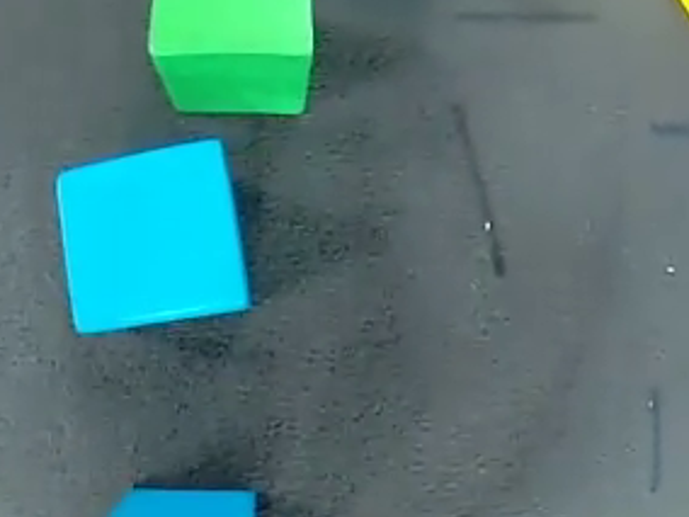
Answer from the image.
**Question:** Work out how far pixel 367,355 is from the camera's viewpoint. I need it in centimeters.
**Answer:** ~11.2cm.

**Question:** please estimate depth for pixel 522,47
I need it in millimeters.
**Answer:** ~128mm.

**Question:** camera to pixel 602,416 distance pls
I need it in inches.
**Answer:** ~4.7in.

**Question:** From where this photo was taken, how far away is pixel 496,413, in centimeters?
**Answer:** ~11.5cm.

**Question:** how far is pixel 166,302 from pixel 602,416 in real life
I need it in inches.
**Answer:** ~4.4in.

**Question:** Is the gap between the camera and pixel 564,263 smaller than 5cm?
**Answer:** No.

